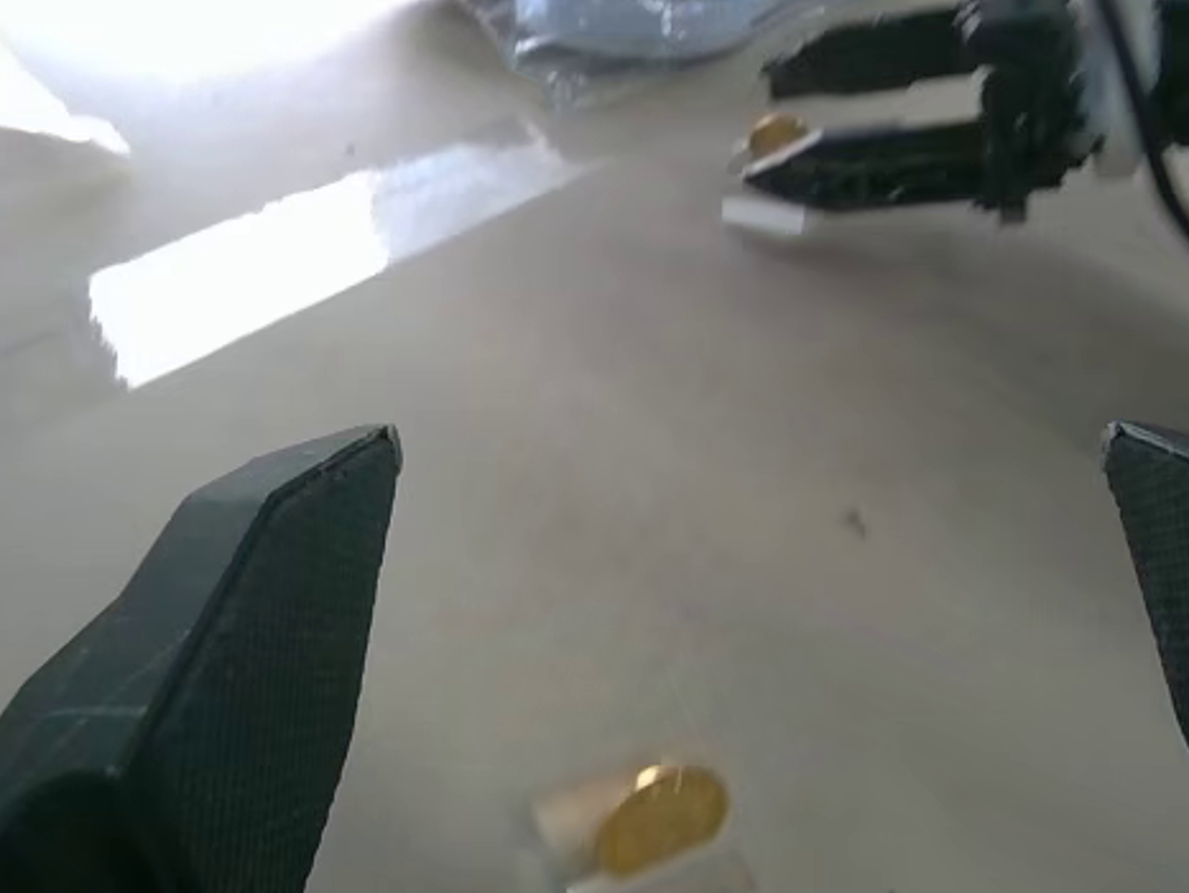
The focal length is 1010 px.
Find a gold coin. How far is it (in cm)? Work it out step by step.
Pixel: (674, 807)
Opposite edges: (596, 842), (723, 784)
Apparent size = √((723 - 596)² + (842 - 784)²) = 140 px
Real size ≈ 2.6 cm
Depth = focal length × real size / apparent size = 1010 × 2.6 / 140 = 18.8 cm
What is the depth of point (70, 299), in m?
0.315
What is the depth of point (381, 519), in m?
0.097
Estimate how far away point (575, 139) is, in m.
0.426
